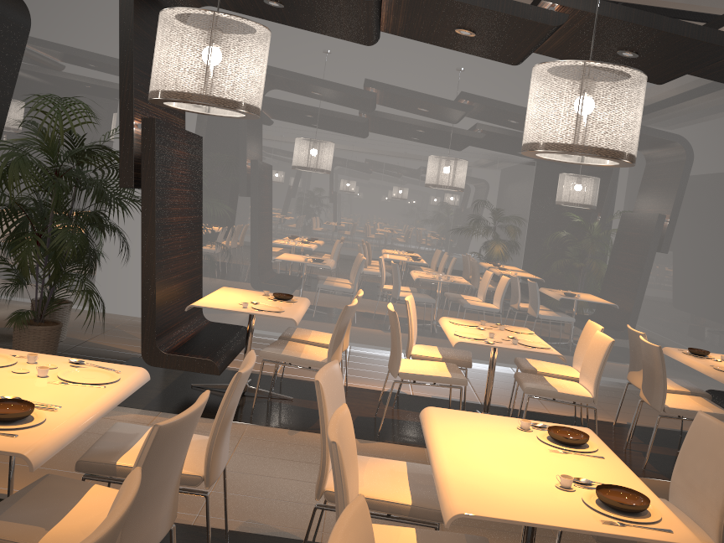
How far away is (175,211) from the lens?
18.1ft

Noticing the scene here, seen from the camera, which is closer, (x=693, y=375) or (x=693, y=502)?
(x=693, y=502)

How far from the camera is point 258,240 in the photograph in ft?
26.3

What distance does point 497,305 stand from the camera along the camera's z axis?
803 centimetres

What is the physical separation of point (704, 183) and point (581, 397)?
3868 millimetres

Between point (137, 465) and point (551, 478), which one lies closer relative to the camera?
point (137, 465)

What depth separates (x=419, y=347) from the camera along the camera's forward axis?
6239 millimetres

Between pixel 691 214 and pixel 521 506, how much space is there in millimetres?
6505

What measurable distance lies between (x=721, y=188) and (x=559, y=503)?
6575 millimetres

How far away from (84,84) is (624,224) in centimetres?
602

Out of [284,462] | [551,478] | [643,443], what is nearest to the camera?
[551,478]

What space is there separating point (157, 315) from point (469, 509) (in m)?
3.36

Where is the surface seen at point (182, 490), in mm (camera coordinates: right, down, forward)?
(-691, 839, 2930)

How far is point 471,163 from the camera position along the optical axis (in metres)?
7.90

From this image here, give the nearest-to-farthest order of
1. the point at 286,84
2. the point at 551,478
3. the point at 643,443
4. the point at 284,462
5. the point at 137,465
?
1. the point at 137,465
2. the point at 551,478
3. the point at 284,462
4. the point at 643,443
5. the point at 286,84

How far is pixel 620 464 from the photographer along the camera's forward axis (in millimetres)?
2885

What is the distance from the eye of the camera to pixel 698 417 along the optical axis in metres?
3.31

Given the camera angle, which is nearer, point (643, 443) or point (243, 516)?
point (243, 516)

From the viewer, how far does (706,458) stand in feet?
10.4

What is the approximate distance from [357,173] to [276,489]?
4.46 meters

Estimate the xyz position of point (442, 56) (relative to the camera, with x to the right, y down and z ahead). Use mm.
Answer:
(869, -2306, 7800)

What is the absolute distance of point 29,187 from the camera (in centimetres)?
522

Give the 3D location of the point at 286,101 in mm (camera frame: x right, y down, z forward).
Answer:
(-817, -1826, 7867)
